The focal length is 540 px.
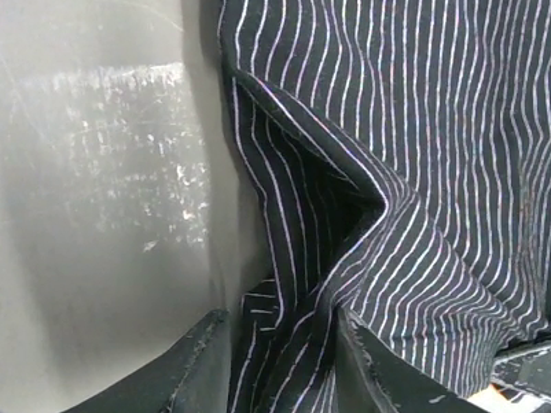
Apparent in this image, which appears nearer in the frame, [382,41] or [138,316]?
[138,316]

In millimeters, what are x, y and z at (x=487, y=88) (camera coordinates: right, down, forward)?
(72, -40, 185)

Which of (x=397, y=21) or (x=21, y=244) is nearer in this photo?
(x=21, y=244)

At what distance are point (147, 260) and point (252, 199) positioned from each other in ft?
0.110

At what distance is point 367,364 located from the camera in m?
0.100

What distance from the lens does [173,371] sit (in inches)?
3.77

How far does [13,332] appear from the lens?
0.118 m

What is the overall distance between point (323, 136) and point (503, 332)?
0.124 meters

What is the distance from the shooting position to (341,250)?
0.482 feet

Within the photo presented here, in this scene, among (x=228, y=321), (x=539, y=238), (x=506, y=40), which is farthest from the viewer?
(x=539, y=238)

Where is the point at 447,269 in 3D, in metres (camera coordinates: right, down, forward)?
(0.057, 0.021, 0.178)

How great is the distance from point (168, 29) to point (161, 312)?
0.229 ft

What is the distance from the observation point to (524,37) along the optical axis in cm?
18.9

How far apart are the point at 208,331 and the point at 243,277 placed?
3.3 cm

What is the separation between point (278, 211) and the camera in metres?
0.146

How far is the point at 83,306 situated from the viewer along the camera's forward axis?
0.416 ft

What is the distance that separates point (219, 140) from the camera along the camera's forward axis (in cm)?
14.1

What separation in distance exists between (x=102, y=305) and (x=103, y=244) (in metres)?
0.015

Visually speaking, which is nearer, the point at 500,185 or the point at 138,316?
the point at 138,316

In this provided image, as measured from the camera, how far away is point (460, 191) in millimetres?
181

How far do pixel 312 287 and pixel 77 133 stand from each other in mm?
73

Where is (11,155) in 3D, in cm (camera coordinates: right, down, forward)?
(-5.5, -1.1, 11.3)

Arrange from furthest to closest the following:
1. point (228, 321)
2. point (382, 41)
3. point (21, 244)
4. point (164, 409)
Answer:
point (382, 41), point (228, 321), point (21, 244), point (164, 409)
